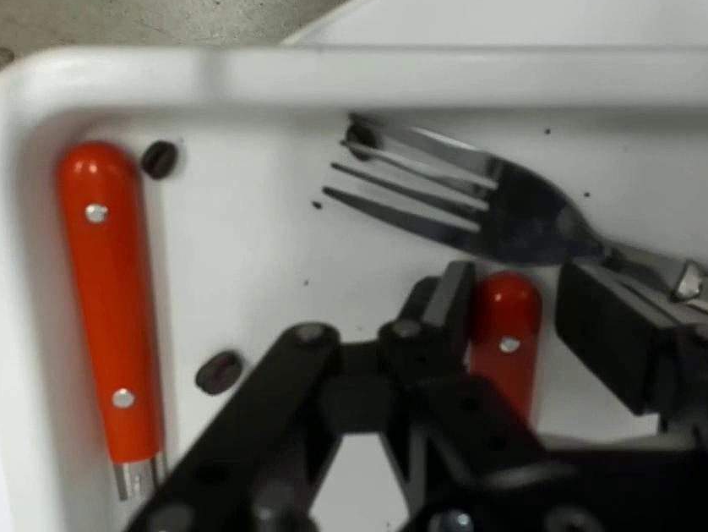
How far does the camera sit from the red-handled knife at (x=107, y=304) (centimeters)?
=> From the lens, the red-handled knife at (x=107, y=304) is about 15.0 cm away.
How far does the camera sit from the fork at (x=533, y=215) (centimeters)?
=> From the lens, the fork at (x=533, y=215) is about 15.3 cm away.
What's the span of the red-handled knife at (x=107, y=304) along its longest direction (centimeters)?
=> The longest measurement of the red-handled knife at (x=107, y=304) is around 8.5 cm.
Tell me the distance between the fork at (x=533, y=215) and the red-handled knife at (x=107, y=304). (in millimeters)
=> The actual distance between the fork at (x=533, y=215) and the red-handled knife at (x=107, y=304) is close to 106 mm.
